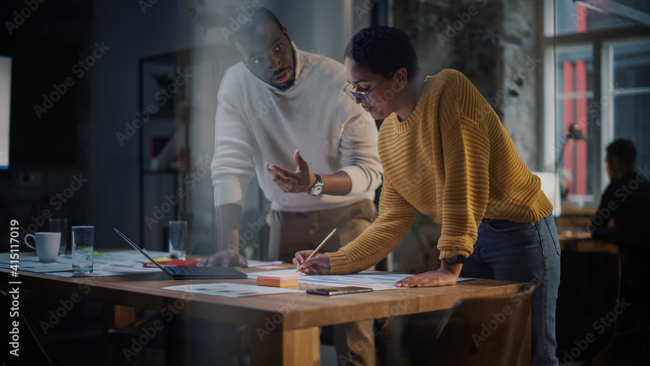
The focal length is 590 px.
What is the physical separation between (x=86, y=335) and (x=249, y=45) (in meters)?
1.73

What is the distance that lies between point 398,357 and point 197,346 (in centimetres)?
171

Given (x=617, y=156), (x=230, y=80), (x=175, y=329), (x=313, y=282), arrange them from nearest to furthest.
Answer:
(x=313, y=282), (x=175, y=329), (x=230, y=80), (x=617, y=156)

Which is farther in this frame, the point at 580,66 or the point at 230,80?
the point at 580,66

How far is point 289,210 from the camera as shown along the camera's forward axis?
8.16 ft

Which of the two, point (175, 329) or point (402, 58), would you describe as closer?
point (402, 58)

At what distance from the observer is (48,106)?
283 cm

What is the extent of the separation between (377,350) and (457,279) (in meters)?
1.39

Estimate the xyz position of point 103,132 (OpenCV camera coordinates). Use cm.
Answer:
(-110, -25, 292)

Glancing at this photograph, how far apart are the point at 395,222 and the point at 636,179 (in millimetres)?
2604

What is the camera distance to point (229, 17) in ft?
8.84

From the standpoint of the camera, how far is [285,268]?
6.25ft

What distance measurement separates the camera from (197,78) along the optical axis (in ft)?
9.99

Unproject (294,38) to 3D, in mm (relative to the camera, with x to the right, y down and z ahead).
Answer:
(-132, -618, 2535)

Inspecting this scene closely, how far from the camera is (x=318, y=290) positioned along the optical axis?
4.16 ft

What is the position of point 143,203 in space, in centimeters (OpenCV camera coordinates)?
(-93, 10, 304)

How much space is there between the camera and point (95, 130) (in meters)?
2.90

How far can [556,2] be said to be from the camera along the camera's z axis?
4.90 m

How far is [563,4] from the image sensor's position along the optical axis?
5023mm

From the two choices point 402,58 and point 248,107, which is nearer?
point 402,58

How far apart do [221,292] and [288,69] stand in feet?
4.59

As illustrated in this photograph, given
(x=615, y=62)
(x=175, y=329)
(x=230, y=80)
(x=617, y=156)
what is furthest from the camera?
(x=615, y=62)

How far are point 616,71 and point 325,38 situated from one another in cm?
306
